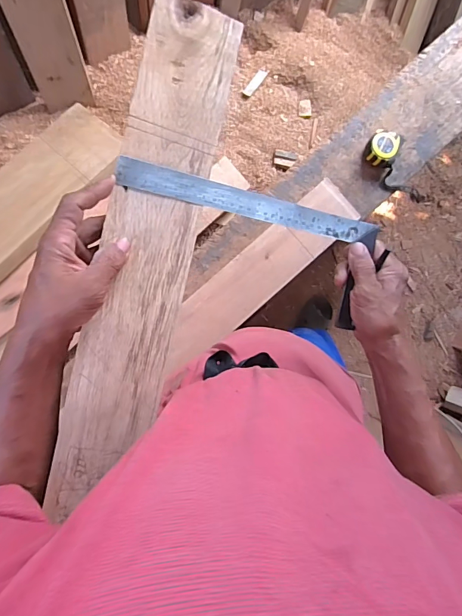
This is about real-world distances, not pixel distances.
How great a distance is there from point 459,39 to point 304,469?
980 mm

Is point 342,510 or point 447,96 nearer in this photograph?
point 342,510

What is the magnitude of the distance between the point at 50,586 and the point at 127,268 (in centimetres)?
25.4

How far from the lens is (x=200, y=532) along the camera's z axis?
25.4cm

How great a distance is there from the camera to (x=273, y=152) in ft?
3.218

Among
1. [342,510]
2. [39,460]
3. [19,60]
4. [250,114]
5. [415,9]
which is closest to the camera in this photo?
[342,510]

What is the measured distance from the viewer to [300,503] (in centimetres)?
27.5

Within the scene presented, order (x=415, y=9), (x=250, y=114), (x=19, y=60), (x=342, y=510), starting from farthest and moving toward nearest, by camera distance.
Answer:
(x=415, y=9) > (x=250, y=114) > (x=19, y=60) > (x=342, y=510)

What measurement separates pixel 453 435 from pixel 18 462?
50.31 inches

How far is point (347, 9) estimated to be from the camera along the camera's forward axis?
1.152m

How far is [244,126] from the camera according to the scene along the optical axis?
3.268 ft

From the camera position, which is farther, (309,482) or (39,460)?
(39,460)

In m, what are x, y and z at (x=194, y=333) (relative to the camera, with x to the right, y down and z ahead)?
(-0.069, 0.048, 0.775)

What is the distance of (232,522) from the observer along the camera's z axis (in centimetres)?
25.8

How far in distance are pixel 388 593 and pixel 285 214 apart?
343 mm

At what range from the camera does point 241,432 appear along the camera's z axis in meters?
0.363

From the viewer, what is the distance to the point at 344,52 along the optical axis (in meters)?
1.157

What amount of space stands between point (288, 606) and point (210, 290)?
589mm

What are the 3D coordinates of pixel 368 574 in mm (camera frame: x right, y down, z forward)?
(78, 149, 224)

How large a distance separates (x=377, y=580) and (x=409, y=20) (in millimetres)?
1547

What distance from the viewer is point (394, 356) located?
435mm

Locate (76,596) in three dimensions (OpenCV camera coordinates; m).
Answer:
(-0.083, 0.156, 0.225)

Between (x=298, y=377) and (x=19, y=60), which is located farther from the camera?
(x=19, y=60)
